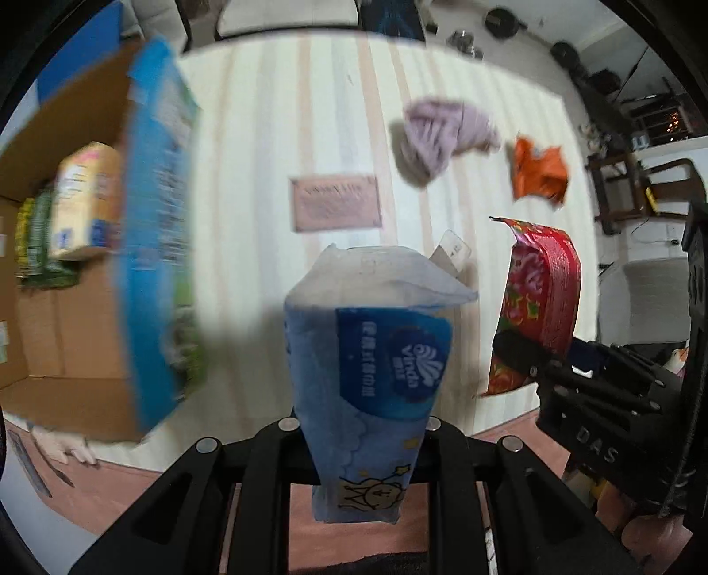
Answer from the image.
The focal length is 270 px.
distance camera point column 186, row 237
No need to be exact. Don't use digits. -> Seventeen centimetres.
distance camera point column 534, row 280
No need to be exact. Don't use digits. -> Fourteen centimetres.
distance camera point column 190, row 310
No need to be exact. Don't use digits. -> Eighteen centimetres.
